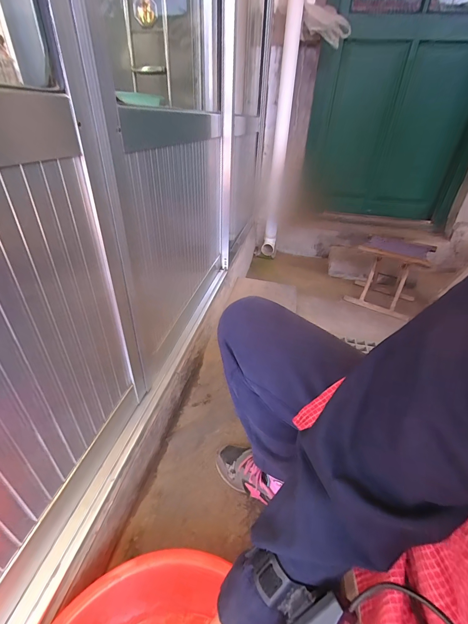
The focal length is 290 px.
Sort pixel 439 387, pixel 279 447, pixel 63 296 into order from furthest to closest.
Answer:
pixel 279 447, pixel 63 296, pixel 439 387

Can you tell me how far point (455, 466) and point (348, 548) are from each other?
15.1cm

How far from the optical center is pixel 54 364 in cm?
40.5

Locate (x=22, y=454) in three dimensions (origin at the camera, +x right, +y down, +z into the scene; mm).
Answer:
(-270, 183, 373)

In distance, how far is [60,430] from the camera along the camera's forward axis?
437 mm

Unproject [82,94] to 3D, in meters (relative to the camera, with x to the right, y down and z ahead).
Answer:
(-0.196, -0.282, 0.378)

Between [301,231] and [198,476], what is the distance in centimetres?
163.0

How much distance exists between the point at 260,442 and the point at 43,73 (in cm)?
58.9

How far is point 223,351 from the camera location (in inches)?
17.42

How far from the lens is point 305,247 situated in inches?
75.17

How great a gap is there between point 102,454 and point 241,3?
6.296ft

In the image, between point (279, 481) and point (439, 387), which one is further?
point (279, 481)

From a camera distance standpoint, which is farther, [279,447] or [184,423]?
[184,423]

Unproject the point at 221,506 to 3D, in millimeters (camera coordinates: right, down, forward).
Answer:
(-25, 395, 593)

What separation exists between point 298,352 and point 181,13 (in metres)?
2.063

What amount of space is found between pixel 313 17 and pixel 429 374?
6.186ft

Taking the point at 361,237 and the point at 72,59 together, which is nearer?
the point at 72,59

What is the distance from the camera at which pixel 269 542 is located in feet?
0.936

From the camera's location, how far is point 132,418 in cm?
65.3

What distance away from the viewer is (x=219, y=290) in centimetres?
115.7

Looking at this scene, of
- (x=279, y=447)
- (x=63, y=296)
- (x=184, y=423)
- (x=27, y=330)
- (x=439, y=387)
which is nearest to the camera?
(x=439, y=387)

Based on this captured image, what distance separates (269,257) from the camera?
1820mm

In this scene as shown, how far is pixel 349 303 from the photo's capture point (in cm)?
144.3
